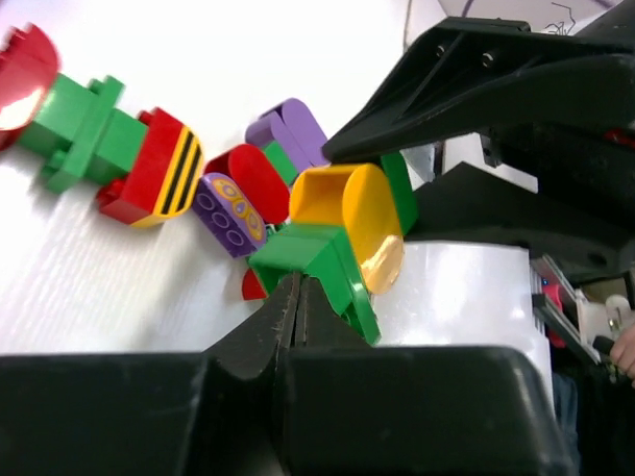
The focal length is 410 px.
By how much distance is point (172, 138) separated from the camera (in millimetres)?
243

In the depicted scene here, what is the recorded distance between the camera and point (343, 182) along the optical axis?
0.577 ft

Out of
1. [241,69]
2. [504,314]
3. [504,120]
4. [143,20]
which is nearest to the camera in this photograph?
[504,120]

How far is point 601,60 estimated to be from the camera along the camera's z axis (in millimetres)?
123

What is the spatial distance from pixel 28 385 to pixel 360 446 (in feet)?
0.087

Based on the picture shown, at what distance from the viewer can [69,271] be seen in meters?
0.216

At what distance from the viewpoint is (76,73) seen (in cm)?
23.8

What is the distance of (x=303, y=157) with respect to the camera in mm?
329

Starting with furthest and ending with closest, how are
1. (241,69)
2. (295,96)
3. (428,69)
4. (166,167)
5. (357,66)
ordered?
(357,66), (295,96), (241,69), (166,167), (428,69)

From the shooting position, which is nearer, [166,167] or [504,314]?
[166,167]

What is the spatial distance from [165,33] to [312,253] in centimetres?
22.9

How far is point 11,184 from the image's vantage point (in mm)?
204

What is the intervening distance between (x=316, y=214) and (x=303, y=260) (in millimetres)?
32

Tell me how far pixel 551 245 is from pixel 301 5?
14.29 inches

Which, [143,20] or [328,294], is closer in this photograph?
[328,294]

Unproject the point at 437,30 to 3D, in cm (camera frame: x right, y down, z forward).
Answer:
(5.5, -9.6, 18.6)

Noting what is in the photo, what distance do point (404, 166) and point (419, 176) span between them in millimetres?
353

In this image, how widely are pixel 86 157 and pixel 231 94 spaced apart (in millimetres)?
151

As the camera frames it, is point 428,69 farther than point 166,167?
No

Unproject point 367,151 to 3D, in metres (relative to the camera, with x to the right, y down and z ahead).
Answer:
(0.022, -0.039, 0.183)

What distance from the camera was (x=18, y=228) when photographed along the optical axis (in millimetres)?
203

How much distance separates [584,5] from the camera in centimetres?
67.3

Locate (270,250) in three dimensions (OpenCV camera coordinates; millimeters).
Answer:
(-19, 5, 163)
